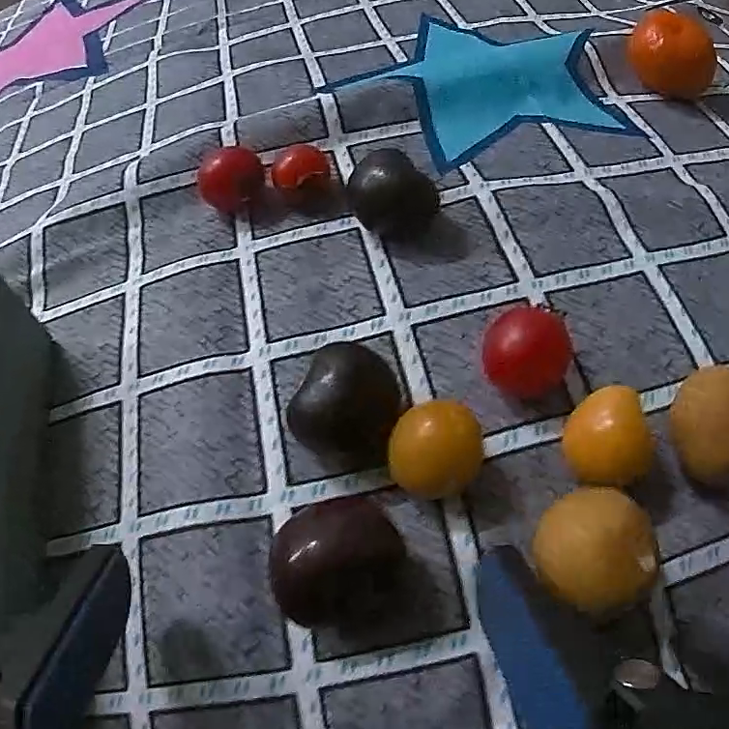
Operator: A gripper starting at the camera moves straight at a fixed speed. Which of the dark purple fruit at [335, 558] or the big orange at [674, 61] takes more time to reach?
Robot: the big orange
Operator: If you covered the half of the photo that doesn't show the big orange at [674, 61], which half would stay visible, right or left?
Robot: right
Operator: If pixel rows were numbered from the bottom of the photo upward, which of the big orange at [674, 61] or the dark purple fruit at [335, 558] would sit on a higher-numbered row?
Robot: the big orange
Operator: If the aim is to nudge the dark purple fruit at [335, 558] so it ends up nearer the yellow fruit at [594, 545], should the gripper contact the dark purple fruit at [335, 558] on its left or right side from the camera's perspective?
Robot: left
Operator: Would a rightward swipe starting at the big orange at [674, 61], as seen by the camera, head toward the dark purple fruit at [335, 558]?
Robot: no
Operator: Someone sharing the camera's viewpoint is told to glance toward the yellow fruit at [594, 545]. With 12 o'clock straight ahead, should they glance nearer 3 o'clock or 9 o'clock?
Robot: 3 o'clock
